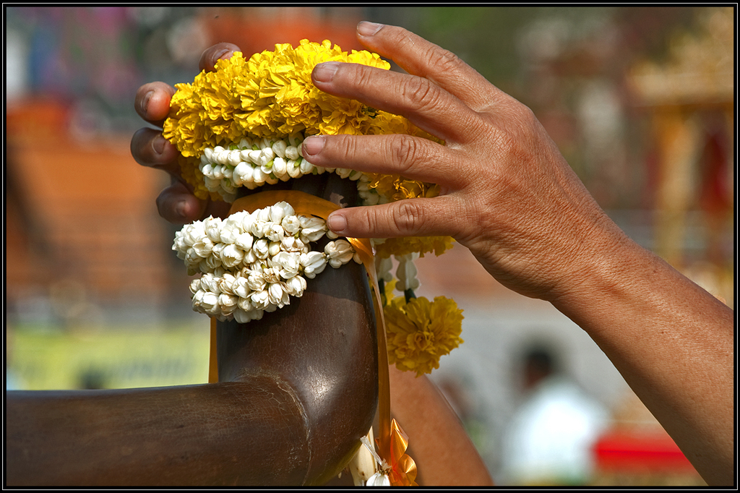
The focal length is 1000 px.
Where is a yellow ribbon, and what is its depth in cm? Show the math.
Position in the image: (363, 250)
Endpoints: (281, 190), (414, 483)
Apparent size = √((414 - 281)² + (483 - 190)²) = 322 px
True size ≈ 18.0 cm
Distance from the camera = focal length × true size / apparent size = 1000 × 18.0 / 322 = 55.9 cm
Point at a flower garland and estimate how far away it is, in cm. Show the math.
Position in the image: (275, 238)
Endpoints: (204, 72), (418, 371)
Apparent size = √((418 - 204)² + (371 - 72)²) = 368 px
True size ≈ 20.0 cm
Distance from the camera = focal length × true size / apparent size = 1000 × 20.0 / 368 = 54.3 cm
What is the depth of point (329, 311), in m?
0.545
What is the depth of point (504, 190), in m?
0.512
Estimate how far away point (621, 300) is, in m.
0.531
